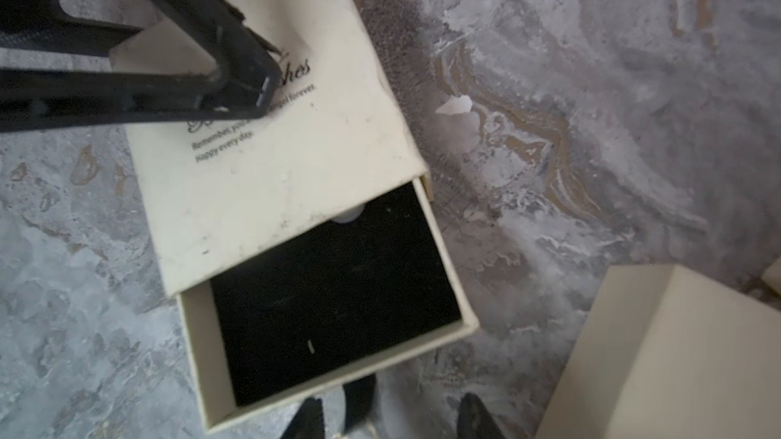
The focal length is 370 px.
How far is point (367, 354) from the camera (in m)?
0.118
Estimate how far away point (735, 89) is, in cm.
12.1
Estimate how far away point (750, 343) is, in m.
0.079
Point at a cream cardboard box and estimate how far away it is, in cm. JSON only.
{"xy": [311, 299], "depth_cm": 12.6}
